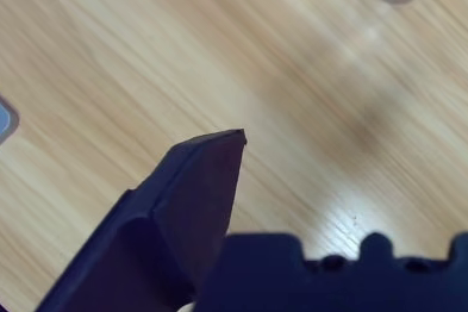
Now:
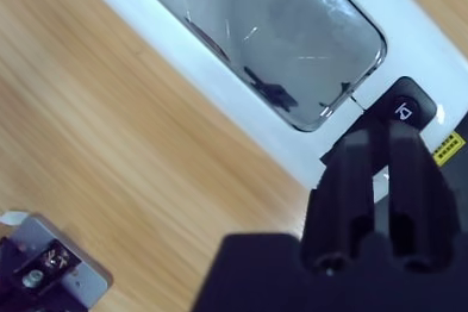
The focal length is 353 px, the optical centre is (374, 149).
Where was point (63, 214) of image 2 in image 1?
out of view
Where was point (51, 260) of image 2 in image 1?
out of view
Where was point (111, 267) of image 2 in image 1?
[16, 101]
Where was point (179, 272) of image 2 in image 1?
[116, 108]
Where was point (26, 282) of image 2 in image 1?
out of view
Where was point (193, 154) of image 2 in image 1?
out of view
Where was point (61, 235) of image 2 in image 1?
out of view
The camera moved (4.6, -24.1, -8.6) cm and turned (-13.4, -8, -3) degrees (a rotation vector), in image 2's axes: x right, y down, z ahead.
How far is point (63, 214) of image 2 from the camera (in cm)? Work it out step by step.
In image 1: out of view, so can't triangulate
Estimated depth ≈ 36.3 cm
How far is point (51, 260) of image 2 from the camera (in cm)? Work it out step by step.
In image 1: out of view, so can't triangulate
Estimated depth ≈ 34.1 cm
